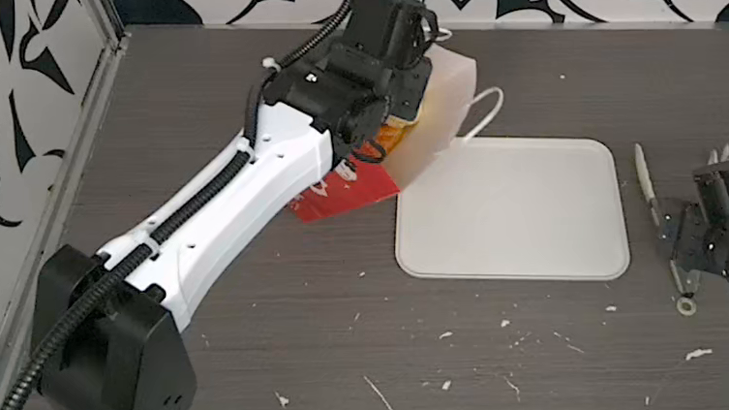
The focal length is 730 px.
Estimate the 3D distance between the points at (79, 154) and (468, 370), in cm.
68.3
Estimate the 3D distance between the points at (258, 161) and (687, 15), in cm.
96.0
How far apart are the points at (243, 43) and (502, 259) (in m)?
0.60
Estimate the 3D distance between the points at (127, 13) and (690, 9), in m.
0.97
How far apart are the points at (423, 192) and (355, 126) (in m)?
0.43
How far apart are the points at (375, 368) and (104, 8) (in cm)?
75.2
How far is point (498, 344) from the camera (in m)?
0.89
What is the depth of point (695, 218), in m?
0.76
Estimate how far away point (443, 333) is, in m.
0.89
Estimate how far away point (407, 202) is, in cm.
100.7
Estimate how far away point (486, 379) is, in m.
0.87
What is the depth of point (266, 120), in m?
0.56
